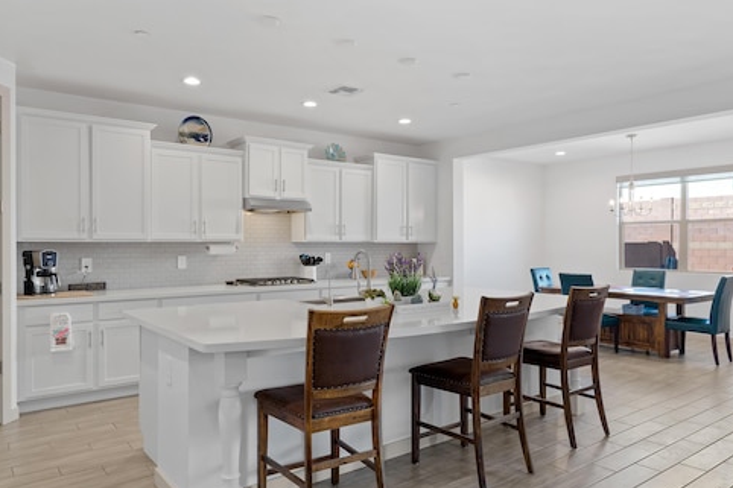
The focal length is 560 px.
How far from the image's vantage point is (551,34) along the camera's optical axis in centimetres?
371

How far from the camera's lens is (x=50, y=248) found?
4839mm

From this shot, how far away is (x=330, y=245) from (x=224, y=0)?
13.0 ft

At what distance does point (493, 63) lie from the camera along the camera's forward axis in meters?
4.27

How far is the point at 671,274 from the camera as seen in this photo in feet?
27.4

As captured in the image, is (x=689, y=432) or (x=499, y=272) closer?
(x=689, y=432)

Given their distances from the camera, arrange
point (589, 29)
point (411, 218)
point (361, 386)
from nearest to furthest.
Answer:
1. point (361, 386)
2. point (589, 29)
3. point (411, 218)

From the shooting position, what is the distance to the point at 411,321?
3194 millimetres

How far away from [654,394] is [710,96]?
100 inches

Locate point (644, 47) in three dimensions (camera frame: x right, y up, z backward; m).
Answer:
(1.90, 1.35, -3.96)

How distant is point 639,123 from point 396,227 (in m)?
2.87

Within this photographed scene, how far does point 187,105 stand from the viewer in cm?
536

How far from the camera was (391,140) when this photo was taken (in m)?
7.27

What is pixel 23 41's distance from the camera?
3632 millimetres

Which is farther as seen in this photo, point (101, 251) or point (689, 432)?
point (101, 251)

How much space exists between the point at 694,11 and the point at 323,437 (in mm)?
3253

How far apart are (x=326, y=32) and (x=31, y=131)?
2.60 metres

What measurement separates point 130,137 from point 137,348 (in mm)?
1872

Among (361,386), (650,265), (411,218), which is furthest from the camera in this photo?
(650,265)

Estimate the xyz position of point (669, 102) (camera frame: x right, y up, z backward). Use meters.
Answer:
(2.64, 1.24, -5.05)

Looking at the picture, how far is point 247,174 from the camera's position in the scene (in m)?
5.65

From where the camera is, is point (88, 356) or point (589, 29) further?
point (88, 356)

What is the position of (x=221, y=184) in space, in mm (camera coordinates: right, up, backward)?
(-1456, 593, -5518)
